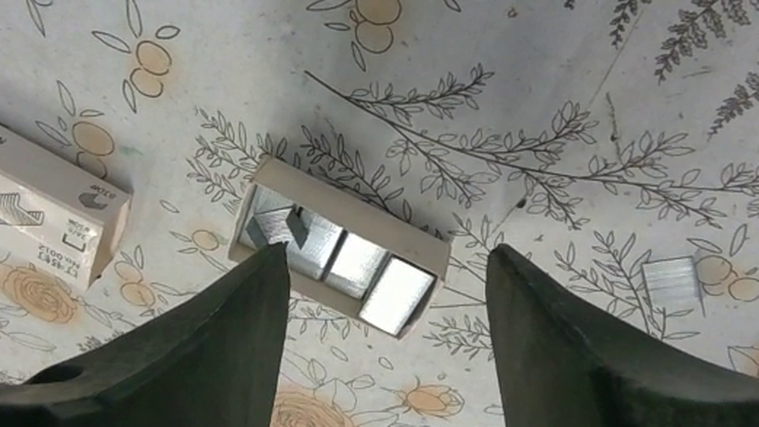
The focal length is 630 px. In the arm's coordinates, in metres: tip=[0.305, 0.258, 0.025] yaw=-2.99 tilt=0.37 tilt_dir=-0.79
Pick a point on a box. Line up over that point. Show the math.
Box: pixel (3, 187)
Going straight down, the gripper lands at: (399, 217)
Error right in the image ≈ -0.110 m
Error up in the image ≈ 0.001 m
Image right, in the arm's axes = (cos(yaw), sin(yaw)) = (cos(-2.99), sin(-2.99)) = (-0.989, -0.151)
Image up, in the arm's axes = (-sin(yaw), cos(yaw)) = (0.151, -0.989)
Move = error right × image right + error up × image up = -0.110 × (-0.989, -0.151) + 0.001 × (0.151, -0.989) = (0.109, 0.016) m
Target = tip + move = (0.305, 0.258) + (0.109, 0.016) = (0.414, 0.274) m
Length of the move = √(0.109² + 0.016²) = 0.110 m
Lined up before the move (within 0.02 m)? 0.110 ≥ 0.02, so no
